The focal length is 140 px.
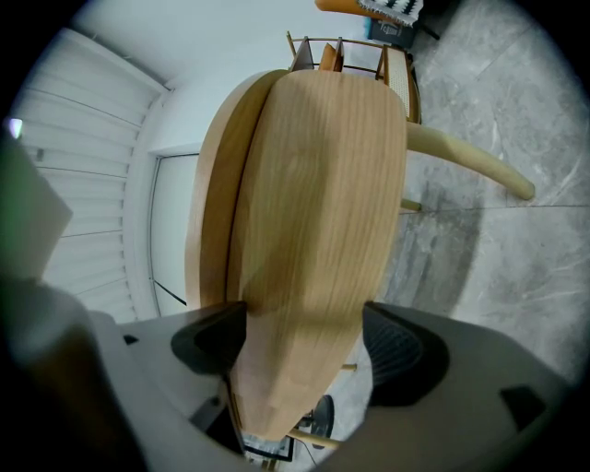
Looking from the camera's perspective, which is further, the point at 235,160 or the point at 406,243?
the point at 406,243

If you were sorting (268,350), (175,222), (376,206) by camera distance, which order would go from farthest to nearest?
(175,222) → (268,350) → (376,206)

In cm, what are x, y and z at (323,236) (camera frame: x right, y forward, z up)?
(1.4, 7.8, -0.1)

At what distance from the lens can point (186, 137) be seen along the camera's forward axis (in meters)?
0.970

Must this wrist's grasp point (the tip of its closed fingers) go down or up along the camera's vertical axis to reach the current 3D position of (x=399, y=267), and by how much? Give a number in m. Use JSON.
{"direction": "down", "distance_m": 0.089}

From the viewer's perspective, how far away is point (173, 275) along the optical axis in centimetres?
138.4

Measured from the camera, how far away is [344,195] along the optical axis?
0.073 meters

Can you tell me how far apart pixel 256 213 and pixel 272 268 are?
0.036 meters

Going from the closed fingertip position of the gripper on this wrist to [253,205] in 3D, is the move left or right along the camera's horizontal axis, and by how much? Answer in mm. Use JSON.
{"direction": "left", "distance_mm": 21}

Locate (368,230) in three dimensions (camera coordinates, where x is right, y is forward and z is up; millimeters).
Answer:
(39, 74, 3)

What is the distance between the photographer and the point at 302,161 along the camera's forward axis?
75 mm

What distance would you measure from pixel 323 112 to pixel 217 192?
3.17 inches

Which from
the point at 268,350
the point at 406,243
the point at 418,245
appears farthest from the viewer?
the point at 406,243

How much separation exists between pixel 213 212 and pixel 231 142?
4.4 cm

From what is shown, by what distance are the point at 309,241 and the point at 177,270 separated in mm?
2009

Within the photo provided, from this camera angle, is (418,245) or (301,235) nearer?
(301,235)

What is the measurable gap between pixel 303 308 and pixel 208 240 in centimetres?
7.6

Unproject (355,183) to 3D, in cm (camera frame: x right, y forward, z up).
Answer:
(3.1, 7.2, 2.8)

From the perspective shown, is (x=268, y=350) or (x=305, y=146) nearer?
(x=305, y=146)

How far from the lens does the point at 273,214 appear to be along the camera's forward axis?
0.267ft

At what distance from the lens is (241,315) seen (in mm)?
79

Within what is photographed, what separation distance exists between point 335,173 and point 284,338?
4.60 inches

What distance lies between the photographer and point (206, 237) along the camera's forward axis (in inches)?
3.12

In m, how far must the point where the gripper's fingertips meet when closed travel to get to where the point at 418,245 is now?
0.568

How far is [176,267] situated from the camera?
1.360 meters

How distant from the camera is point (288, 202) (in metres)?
0.079

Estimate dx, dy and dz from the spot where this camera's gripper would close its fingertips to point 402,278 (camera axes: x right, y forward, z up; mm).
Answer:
(430, 378, -126)
